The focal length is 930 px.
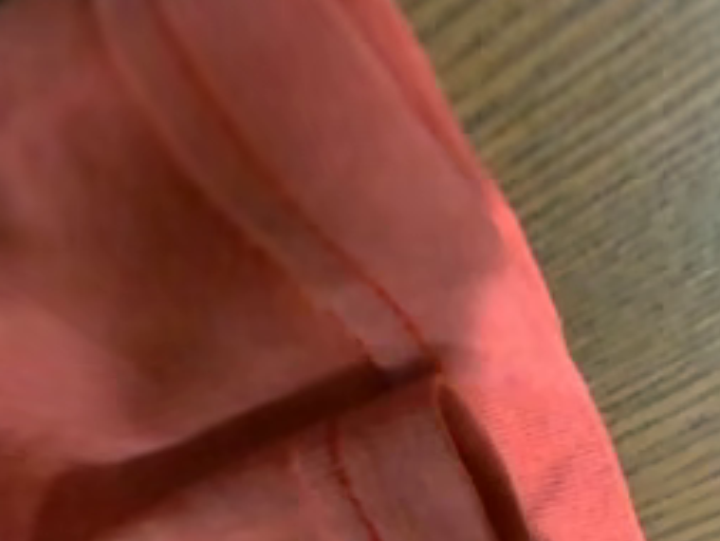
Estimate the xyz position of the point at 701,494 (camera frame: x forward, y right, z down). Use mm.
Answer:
(109, 40, 26)

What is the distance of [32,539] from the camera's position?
10.8 centimetres

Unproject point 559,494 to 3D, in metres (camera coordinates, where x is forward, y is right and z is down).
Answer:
(0.099, 0.021, 0.024)

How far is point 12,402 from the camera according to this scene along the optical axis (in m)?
0.101

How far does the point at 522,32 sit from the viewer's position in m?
0.088

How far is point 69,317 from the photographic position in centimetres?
9.5

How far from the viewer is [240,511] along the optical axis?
0.103m

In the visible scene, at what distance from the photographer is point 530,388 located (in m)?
0.096

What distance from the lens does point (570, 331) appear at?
0.101 metres

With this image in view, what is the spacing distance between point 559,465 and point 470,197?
0.031m

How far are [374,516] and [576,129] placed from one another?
0.045m

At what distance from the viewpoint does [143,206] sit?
0.090 m

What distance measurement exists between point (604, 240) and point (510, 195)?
11 millimetres

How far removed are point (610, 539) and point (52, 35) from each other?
78 mm

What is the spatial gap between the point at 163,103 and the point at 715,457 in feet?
0.236

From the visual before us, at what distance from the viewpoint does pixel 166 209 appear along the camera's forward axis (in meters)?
0.091

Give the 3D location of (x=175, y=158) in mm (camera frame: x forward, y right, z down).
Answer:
(88, -18, -11)
